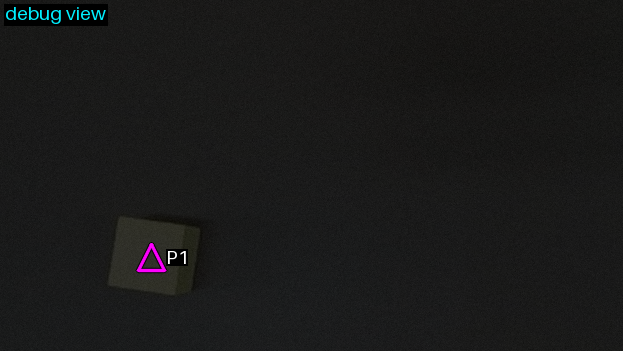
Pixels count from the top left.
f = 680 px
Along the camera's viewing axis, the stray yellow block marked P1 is 23 inches out.
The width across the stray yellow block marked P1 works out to 3 inches.
